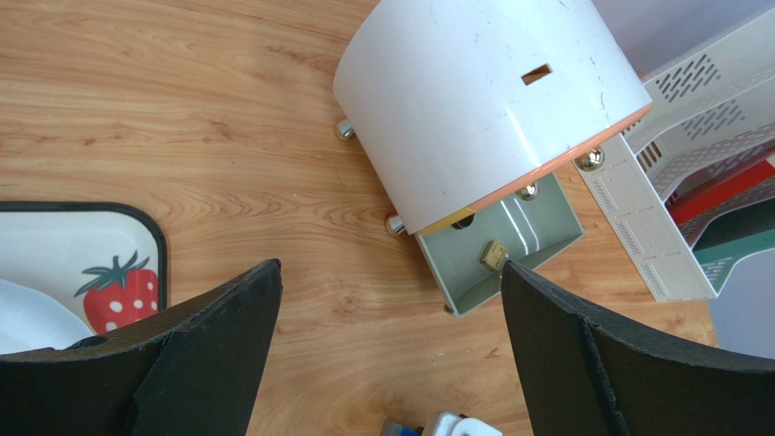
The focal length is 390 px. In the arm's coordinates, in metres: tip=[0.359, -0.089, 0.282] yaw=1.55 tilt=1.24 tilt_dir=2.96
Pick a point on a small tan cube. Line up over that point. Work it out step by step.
Small tan cube: at (494, 255)
Going straight down, the gripper lands at: (273, 321)
Error right in the image ≈ 0.246 m
Error up in the image ≈ 0.085 m
Image right, in the arm's axes = (cos(yaw), sin(yaw)) = (cos(1.55), sin(1.55)) = (0.021, 1.000)
Image up, in the arm's axes = (-sin(yaw), cos(yaw)) = (-1.000, 0.021)
Move = error right × image right + error up × image up = 0.246 × (0.021, 1.000) + 0.085 × (-1.000, 0.021) = (-0.080, 0.248) m
New position = tip + move = (0.359, -0.089) + (-0.080, 0.248) = (0.279, 0.159) m
Length of the move = √((-0.080)² + 0.248²) = 0.261 m
Lined up already (within 0.02 m)? 0.261 ≥ 0.02, so no
